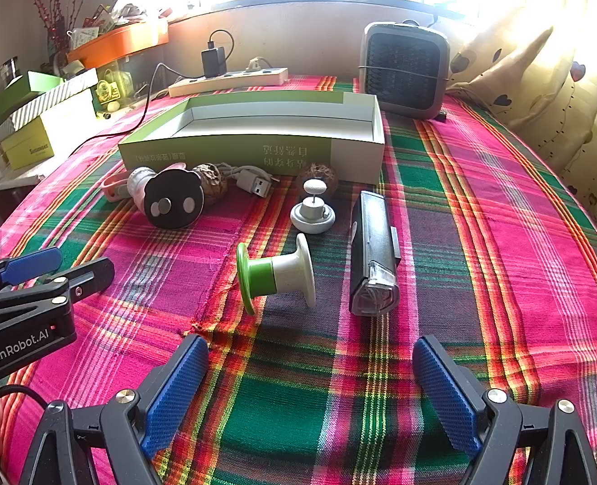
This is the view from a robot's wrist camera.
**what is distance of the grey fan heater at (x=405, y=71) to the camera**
28.3 cm

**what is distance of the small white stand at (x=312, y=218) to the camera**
15.7 cm

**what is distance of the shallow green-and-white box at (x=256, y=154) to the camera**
20.3 cm

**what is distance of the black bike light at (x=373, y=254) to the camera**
11.4 cm

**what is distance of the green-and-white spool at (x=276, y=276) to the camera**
11.4 cm

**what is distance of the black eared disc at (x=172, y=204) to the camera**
16.9 cm

